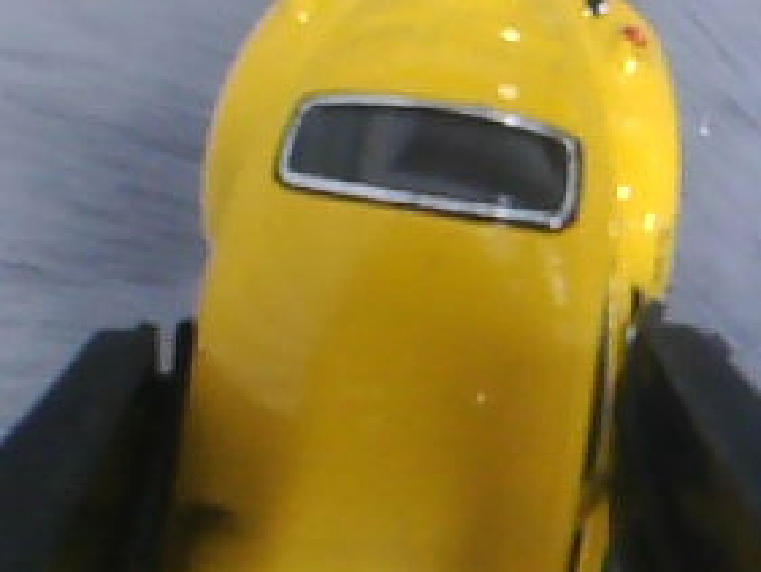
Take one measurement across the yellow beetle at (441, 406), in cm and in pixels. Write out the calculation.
True size ≈ 3.5 cm
Endpoints: (193, 370), (606, 430)
Apparent size = √((606 - 193)² + (430 - 370)²) = 417 px
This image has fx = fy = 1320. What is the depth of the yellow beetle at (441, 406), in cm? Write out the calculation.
Depth = focal length · true size / apparent size = 1320 · 3.5 / 417 = 11.1 cm
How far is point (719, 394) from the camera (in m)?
0.102
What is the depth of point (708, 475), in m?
0.094
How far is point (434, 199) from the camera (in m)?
0.112
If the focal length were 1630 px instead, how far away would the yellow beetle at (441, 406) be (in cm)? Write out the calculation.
Depth = focal length · true size / apparent size = 1630 · 3.5 / 417 = 13.7 cm
